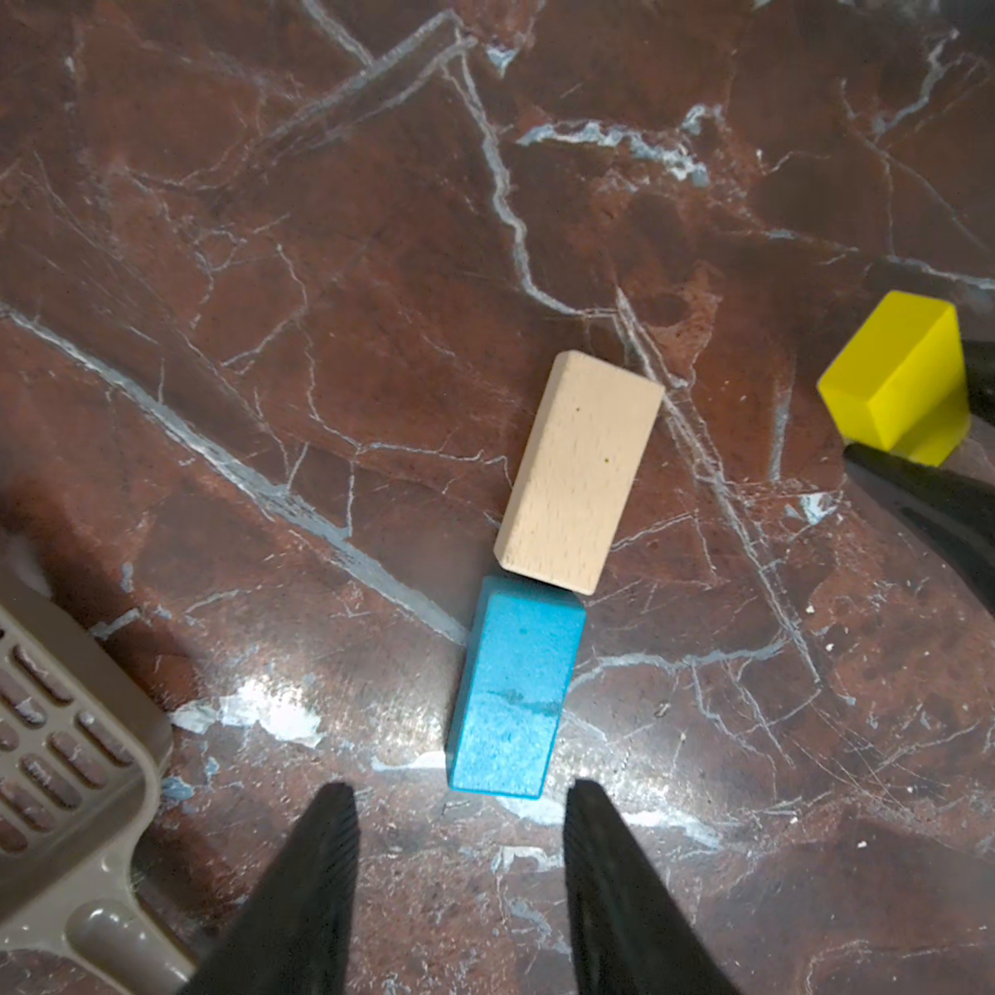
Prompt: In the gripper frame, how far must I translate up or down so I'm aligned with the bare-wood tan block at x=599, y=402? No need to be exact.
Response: up 41 mm

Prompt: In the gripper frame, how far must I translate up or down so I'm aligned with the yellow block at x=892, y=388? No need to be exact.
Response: up 53 mm

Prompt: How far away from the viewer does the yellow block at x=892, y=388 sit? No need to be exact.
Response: roughly 119 mm

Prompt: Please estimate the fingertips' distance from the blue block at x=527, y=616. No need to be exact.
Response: roughly 69 mm

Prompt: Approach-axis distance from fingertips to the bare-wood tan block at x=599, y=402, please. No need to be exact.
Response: roughly 84 mm

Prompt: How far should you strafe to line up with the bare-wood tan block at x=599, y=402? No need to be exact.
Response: right 38 mm

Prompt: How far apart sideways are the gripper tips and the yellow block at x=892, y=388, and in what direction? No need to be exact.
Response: right 92 mm

